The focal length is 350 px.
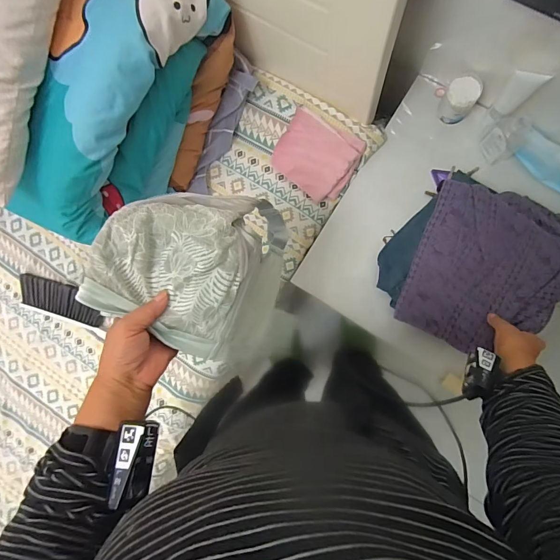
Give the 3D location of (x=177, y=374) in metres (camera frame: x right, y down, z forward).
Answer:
(-0.218, 0.200, 0.769)

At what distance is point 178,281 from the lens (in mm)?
380

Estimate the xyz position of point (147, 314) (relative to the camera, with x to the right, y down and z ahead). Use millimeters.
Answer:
(-136, 35, 370)

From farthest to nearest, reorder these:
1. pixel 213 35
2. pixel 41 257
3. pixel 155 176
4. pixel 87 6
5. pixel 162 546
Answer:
1. pixel 41 257
2. pixel 155 176
3. pixel 213 35
4. pixel 87 6
5. pixel 162 546

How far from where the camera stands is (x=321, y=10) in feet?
1.90

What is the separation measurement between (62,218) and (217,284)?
27.9 cm

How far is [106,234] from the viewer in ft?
1.21

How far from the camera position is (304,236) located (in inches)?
27.92

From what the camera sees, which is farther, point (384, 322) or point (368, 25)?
point (384, 322)

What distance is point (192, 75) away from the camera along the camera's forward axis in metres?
0.56

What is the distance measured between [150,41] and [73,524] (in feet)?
1.73

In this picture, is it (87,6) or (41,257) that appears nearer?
(87,6)

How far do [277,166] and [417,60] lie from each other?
0.33 metres

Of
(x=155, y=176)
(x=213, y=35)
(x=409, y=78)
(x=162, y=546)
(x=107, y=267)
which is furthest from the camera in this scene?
(x=409, y=78)

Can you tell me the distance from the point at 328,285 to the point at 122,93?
460mm

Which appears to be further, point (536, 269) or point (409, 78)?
point (409, 78)

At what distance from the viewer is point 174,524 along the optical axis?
0.19 metres

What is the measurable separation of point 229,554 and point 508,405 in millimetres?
355

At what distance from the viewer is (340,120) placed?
642 mm

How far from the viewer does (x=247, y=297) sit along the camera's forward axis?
43.2 centimetres

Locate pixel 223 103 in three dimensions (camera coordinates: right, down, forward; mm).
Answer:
(-109, -346, 684)

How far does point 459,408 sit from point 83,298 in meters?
0.62

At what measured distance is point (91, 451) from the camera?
323 millimetres
